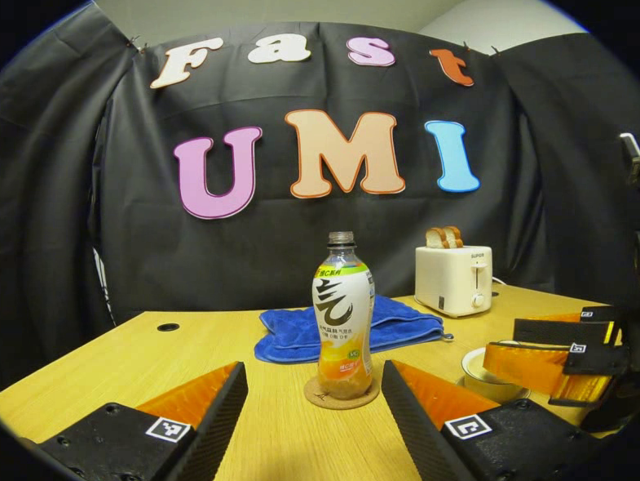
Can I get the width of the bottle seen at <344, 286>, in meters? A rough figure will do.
~0.05 m
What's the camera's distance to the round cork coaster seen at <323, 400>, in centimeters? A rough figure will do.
~25 cm
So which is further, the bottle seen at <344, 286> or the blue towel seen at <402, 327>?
the blue towel
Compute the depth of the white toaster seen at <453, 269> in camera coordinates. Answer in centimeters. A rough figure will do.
~50 cm
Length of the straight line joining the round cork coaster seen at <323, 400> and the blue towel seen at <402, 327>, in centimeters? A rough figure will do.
~22 cm
